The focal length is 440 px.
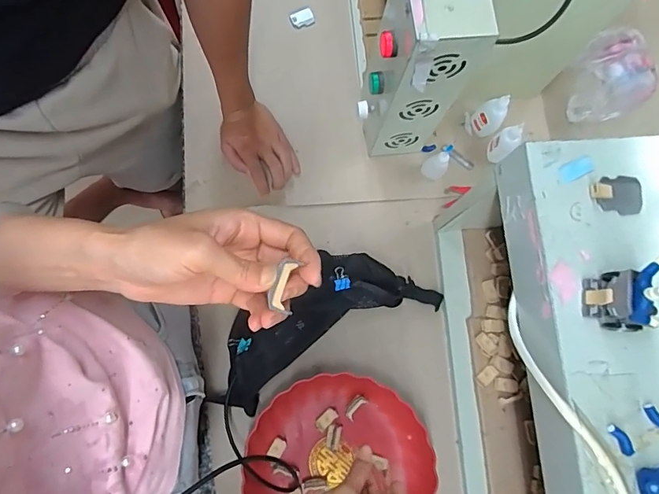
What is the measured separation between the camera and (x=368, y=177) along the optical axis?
2.310 ft

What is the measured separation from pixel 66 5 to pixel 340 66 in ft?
1.543

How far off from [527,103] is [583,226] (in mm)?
431

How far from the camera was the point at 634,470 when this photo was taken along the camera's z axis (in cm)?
37.2

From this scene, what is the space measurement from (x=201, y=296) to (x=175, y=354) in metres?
0.151

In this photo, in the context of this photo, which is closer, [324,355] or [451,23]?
[451,23]

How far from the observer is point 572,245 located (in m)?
0.410

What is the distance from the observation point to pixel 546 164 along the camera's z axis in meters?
0.424

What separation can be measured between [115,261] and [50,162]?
0.451 metres

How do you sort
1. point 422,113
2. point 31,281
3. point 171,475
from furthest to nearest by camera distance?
point 422,113 > point 171,475 > point 31,281

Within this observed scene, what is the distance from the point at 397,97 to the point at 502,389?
0.424 m

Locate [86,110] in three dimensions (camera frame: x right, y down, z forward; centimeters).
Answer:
(-31.4, -17.6, 54.3)

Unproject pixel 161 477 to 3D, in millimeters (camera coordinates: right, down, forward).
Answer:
(-141, 193, 358)

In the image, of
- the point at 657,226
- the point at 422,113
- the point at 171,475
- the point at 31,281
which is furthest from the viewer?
the point at 422,113

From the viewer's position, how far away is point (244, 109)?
66.1 centimetres

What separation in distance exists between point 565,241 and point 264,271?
0.943 ft

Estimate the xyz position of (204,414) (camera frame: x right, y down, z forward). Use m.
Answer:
(-0.177, 0.237, 0.608)

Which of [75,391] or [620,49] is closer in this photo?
[75,391]

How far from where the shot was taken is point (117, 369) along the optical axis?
13.76 inches

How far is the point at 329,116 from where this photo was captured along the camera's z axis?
0.741 metres

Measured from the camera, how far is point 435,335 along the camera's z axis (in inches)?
26.02

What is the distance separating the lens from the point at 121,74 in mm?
551

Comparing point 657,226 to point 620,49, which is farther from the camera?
point 620,49
